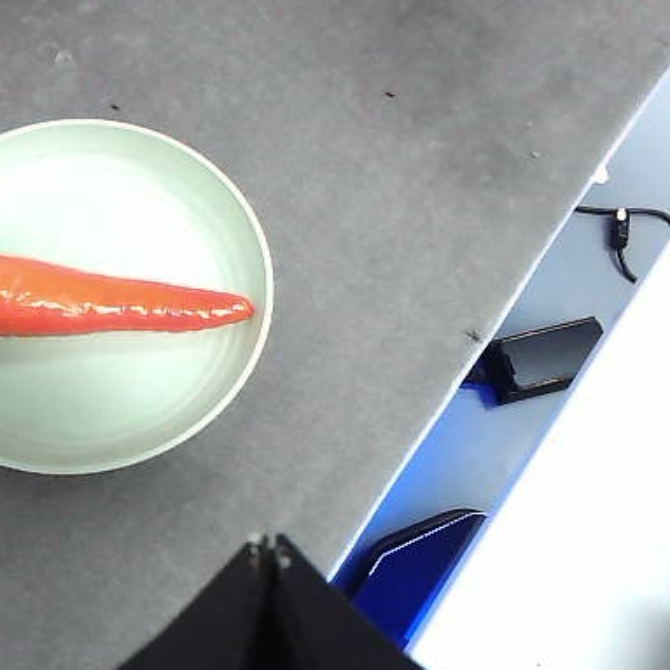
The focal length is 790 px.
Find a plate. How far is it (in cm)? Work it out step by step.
Location: (107, 403)
Edge pixels: (73, 121), (73, 473)
Size in pixels = 473 - 121 = 352 px
Physical size ~ 19.5 cm
Depth = focal length * physical size / size in pixels = 790 * 19.5 / 352 = 43.8 cm
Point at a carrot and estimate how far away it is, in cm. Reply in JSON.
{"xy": [107, 300], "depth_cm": 41.0}
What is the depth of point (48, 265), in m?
0.42
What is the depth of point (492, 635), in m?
0.38
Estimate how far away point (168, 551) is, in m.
0.40
